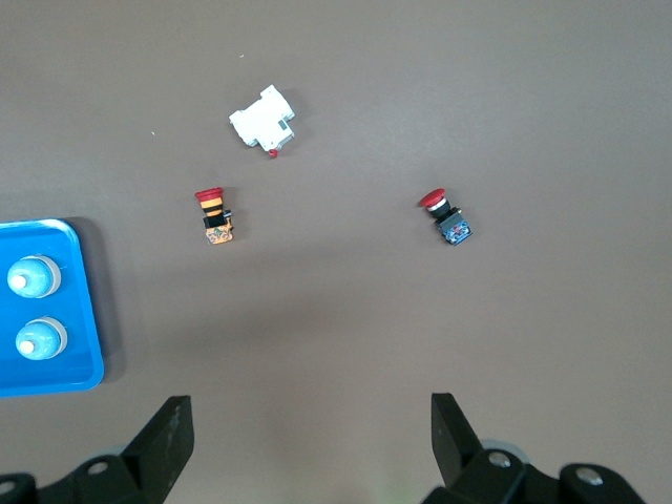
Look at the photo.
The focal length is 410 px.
distance from camera to point [121, 190] in cm? Format: JSON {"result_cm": 59.4}
distance from camera to point [623, 164] in cm? Format: JSON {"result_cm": 57.4}
distance from camera to point [134, 314] in cm? Format: JSON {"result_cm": 62.5}
distance from camera to point [148, 351] in cm? Format: JSON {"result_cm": 63.5}
distance from camera to point [189, 281] in cm? Format: JSON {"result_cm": 61.5}
